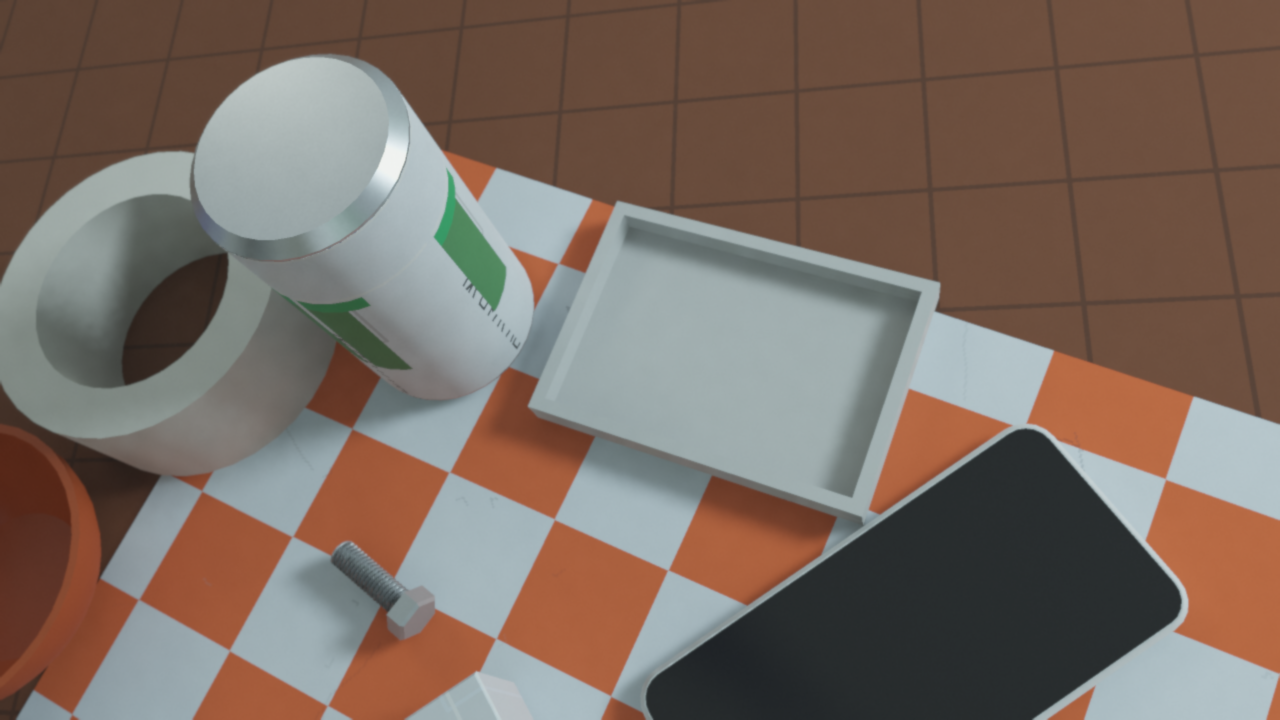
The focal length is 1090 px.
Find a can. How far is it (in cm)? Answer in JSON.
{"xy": [362, 225], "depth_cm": 29.0}
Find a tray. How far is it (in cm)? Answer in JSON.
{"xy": [739, 357], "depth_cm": 37.7}
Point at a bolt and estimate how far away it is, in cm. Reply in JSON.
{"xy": [386, 591], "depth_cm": 36.4}
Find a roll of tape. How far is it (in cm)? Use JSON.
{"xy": [93, 310], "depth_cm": 42.2}
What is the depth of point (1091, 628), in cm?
31.7
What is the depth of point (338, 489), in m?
0.394
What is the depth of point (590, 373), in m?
0.386
